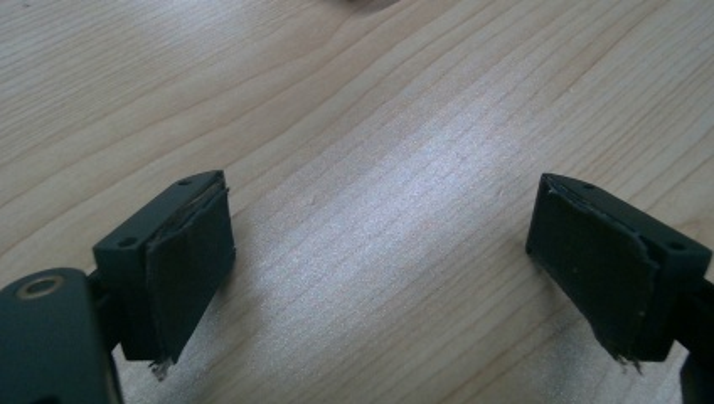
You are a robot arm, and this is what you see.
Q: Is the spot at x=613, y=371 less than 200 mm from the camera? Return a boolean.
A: True
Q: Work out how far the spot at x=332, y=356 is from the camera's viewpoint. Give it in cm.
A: I'd estimate 9.1 cm.
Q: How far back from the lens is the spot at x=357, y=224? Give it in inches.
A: It's roughly 4.1 in from the lens.
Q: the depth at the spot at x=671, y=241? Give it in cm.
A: 6.1 cm.
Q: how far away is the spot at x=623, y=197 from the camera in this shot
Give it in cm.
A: I'd say 11.0 cm.
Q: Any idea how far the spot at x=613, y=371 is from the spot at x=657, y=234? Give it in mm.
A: Best guess: 47 mm.
